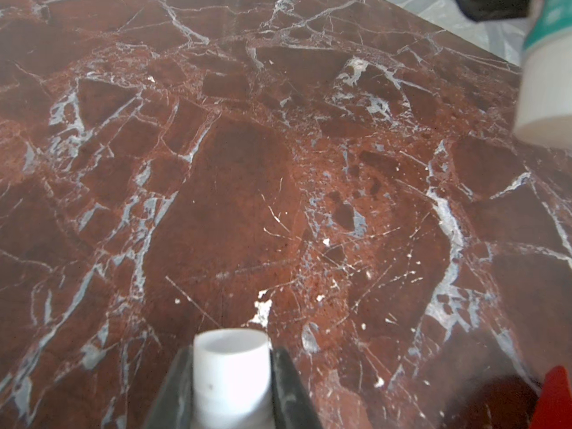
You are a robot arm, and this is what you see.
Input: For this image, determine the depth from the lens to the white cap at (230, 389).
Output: 0.071 metres
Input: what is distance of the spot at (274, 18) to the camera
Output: 0.293 metres
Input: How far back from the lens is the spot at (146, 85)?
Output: 0.189 metres
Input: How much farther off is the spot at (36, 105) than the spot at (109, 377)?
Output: 0.050 metres
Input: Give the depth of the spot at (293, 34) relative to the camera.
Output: 0.285 metres
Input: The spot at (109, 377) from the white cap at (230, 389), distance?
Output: 0.064 metres
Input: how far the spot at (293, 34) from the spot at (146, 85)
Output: 0.162 metres
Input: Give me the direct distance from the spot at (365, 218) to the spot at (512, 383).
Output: 0.092 metres
